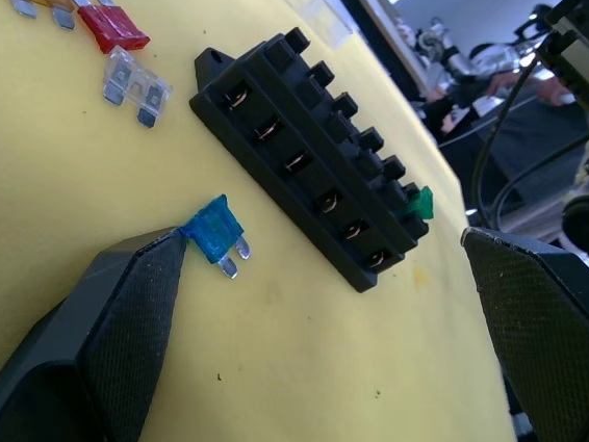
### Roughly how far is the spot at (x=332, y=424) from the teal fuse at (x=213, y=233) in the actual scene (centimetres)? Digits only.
5.9

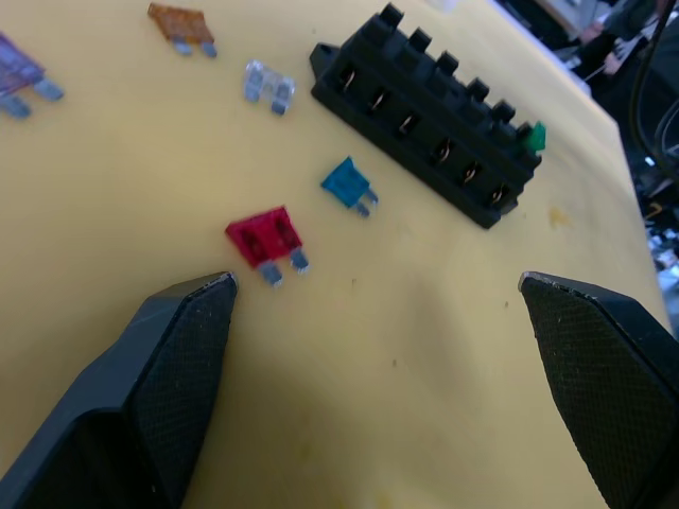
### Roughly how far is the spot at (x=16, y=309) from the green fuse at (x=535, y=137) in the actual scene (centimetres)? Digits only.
17.3

